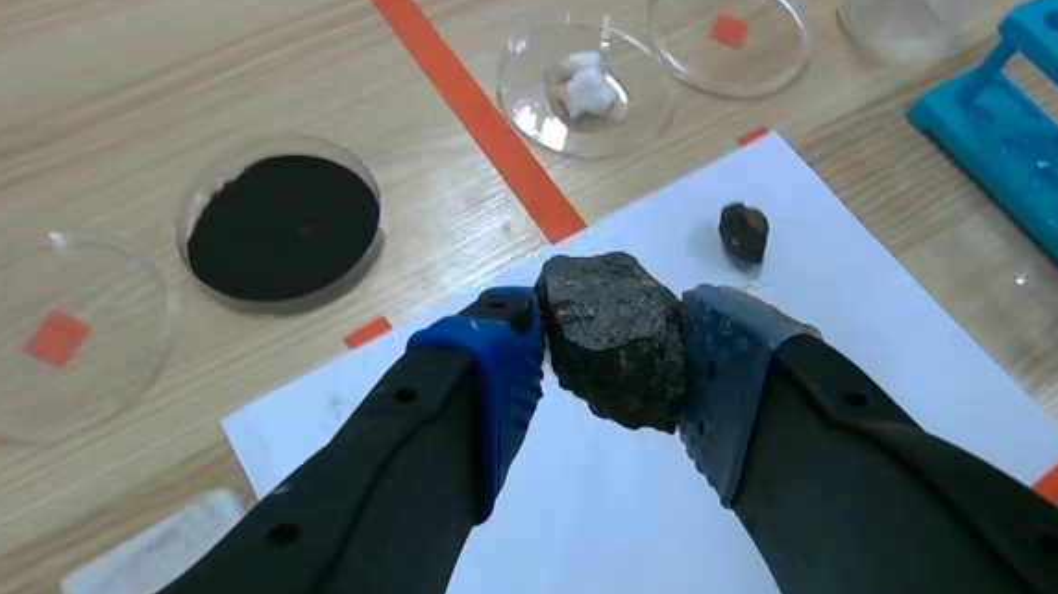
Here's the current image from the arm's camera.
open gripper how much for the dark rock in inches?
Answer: 1.1 inches
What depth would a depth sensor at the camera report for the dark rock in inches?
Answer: 5.7 inches
